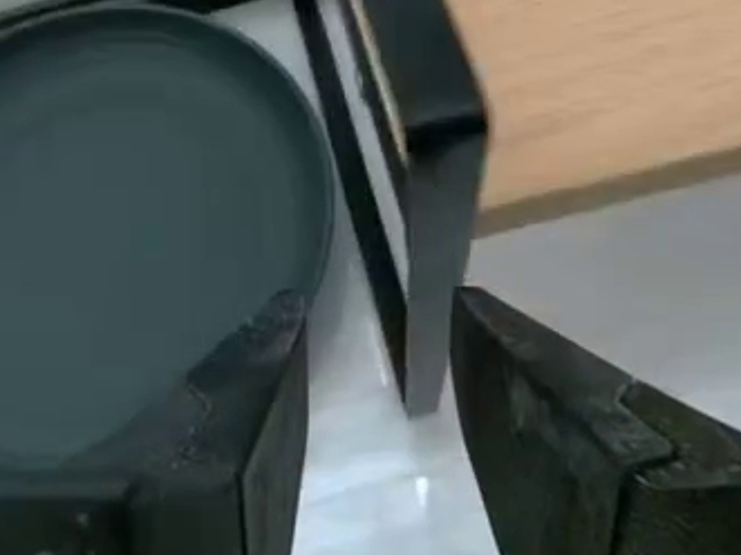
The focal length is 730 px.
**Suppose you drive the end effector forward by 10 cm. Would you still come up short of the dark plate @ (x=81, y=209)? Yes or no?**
Yes

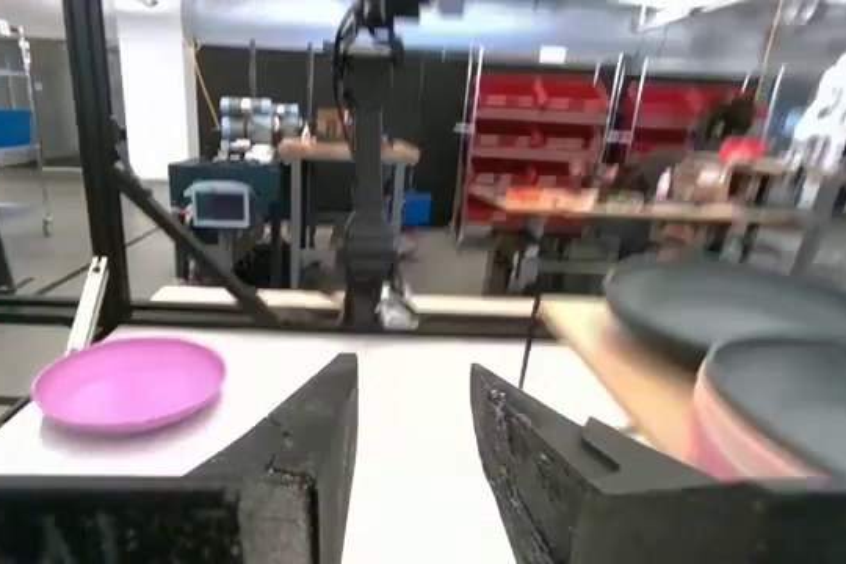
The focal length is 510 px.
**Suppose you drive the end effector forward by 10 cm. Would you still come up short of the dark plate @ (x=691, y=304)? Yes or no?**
Yes

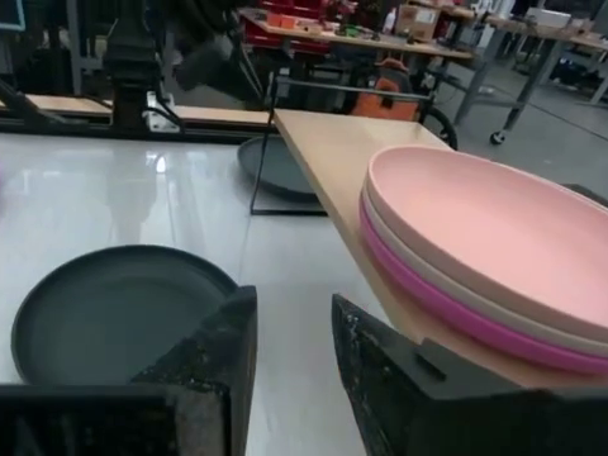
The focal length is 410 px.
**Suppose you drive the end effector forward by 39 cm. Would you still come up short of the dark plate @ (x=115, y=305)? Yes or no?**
No

